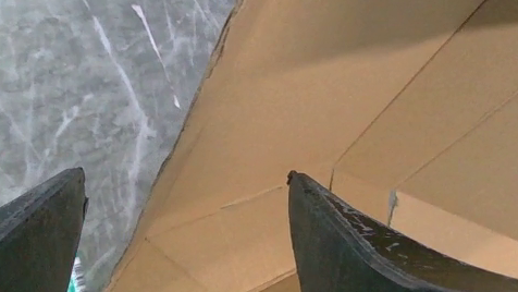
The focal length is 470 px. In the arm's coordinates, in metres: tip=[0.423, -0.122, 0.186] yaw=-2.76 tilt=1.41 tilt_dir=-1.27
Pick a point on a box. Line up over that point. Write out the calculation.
Box: at (438, 73)
Where the gripper would land: (69, 273)
Error right in the picture ≈ 0.195 m
Error up in the picture ≈ 0.122 m
Picture right, in the arm's axes = (cos(yaw), sin(yaw)) = (cos(-2.76), sin(-2.76)) = (-0.928, -0.372)
Picture up, in the arm's axes = (-sin(yaw), cos(yaw)) = (0.372, -0.928)
Move = error right × picture right + error up × picture up = 0.195 × (-0.928, -0.372) + 0.122 × (0.372, -0.928) = (-0.136, -0.186) m
Target = tip + move = (0.423, -0.122) + (-0.136, -0.186) = (0.287, -0.308) m
Distance to move = √((-0.136)² + (-0.186)²) = 0.230 m
Lined up before the move (within 0.02 m)? 0.230 ≥ 0.02, so no
